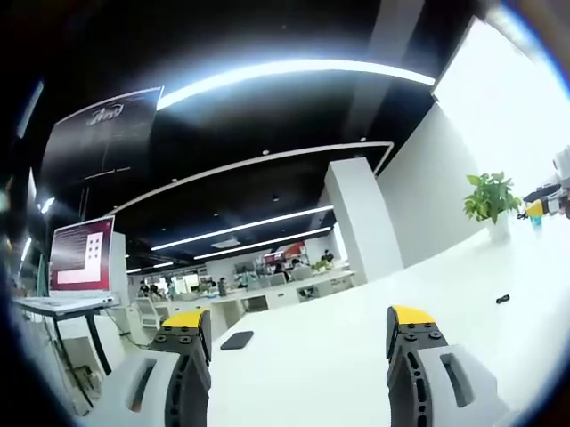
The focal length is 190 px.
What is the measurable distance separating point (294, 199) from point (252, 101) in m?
2.544

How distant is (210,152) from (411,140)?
303.3 centimetres

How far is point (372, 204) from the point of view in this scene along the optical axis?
2.787m

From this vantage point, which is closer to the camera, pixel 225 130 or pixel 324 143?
pixel 225 130

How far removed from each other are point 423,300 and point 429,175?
2.600m

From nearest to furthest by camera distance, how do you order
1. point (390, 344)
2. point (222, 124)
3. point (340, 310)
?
point (390, 344) < point (340, 310) < point (222, 124)

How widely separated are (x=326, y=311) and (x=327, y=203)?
3880 millimetres

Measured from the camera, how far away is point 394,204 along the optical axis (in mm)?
3245

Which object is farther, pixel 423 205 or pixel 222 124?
pixel 423 205

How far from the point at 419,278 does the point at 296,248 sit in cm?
407.8

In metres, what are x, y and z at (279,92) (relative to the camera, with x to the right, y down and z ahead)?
(-0.151, -1.387, 1.640)

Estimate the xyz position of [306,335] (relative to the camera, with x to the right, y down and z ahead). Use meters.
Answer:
(0.038, 0.314, 0.461)

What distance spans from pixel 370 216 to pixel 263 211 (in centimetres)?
235.2

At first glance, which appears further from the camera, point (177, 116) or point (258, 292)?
point (258, 292)

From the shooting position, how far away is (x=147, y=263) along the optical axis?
14.334 feet

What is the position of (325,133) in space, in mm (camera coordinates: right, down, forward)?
(448, -1257, 2391)

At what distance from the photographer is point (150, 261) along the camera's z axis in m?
4.457

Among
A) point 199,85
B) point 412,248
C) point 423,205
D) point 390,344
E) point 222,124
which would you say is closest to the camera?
point 390,344

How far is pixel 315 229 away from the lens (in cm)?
479.4

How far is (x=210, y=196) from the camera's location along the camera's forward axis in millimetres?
3132

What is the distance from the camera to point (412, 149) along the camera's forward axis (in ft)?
7.945

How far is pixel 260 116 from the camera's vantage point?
190.4 cm

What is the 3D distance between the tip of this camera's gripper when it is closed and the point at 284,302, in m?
2.281

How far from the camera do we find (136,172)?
1.932m

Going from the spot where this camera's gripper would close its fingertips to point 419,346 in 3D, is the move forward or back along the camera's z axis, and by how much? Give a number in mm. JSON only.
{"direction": "back", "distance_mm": 68}

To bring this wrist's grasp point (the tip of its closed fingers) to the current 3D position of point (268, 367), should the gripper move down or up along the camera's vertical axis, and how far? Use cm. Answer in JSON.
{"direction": "down", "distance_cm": 24.4}

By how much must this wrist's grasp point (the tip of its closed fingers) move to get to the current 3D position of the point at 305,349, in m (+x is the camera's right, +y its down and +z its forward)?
(0.032, 0.241, 0.243)
